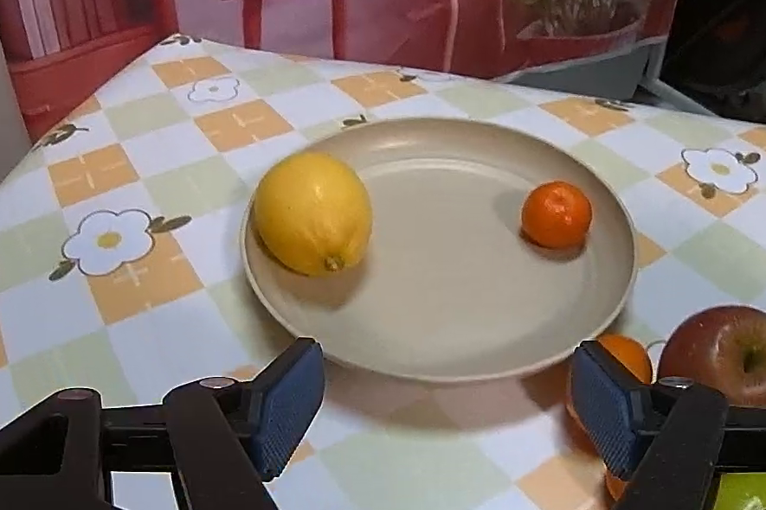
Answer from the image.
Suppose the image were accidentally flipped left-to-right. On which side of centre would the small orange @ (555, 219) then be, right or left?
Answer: Left
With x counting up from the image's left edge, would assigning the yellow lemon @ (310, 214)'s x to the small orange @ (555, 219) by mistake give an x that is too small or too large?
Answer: Too small
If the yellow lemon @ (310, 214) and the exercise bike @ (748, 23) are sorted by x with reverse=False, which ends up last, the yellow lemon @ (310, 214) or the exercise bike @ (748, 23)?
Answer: The exercise bike
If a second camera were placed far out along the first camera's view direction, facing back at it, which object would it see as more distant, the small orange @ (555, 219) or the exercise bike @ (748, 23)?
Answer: The small orange
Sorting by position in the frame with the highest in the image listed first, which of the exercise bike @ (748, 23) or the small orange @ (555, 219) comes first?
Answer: The exercise bike
